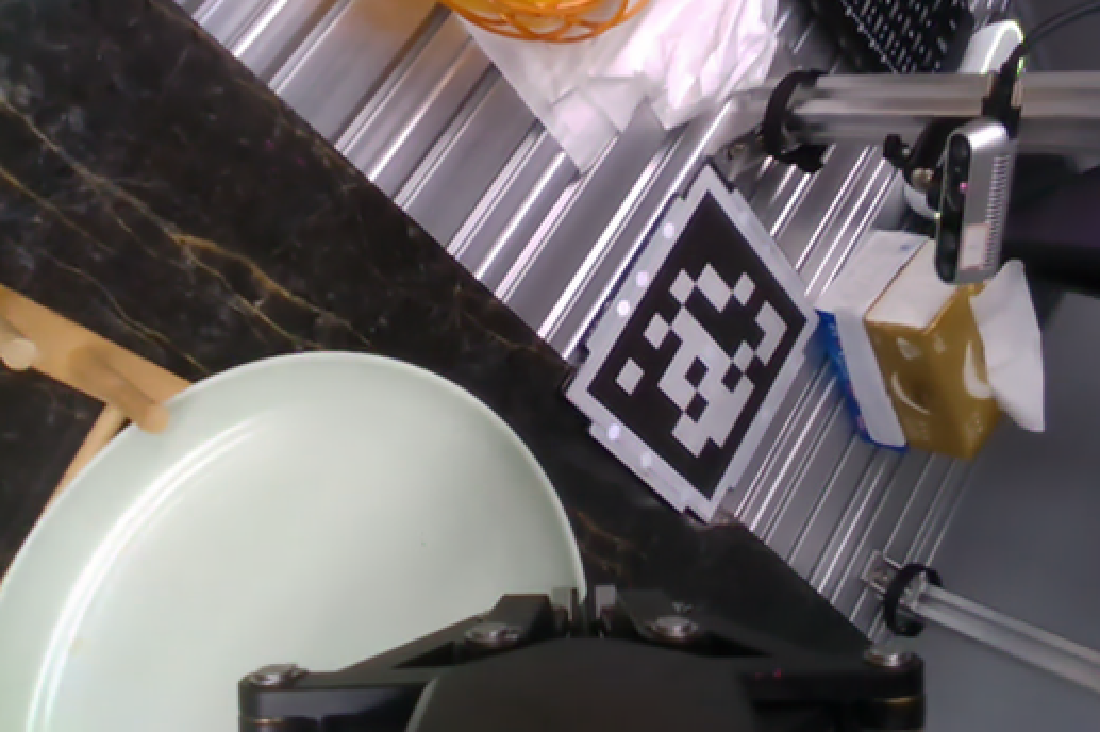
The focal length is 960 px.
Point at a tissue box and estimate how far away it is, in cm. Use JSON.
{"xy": [922, 324], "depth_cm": 64.6}
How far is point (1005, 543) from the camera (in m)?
1.036
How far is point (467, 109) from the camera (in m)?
0.481
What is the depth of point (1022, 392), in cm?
67.4
